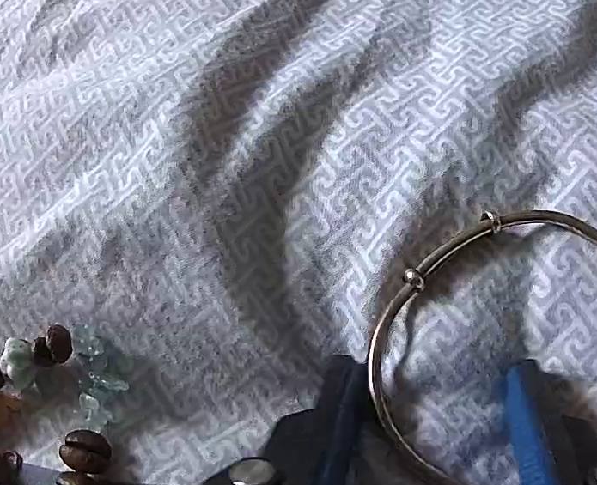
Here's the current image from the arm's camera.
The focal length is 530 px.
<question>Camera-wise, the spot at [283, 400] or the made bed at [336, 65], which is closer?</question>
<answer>the spot at [283, 400]</answer>
